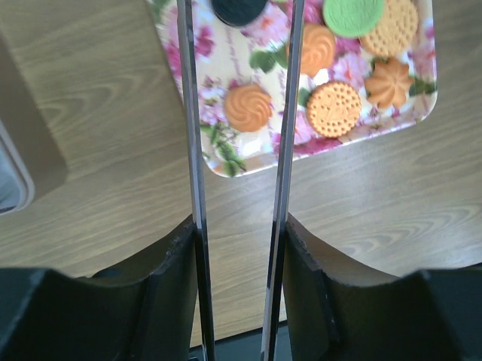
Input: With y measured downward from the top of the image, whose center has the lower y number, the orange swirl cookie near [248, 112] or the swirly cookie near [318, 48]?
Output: the swirly cookie
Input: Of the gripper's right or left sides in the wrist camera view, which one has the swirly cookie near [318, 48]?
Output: right
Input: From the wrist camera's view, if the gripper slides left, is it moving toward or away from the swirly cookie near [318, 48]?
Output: away from
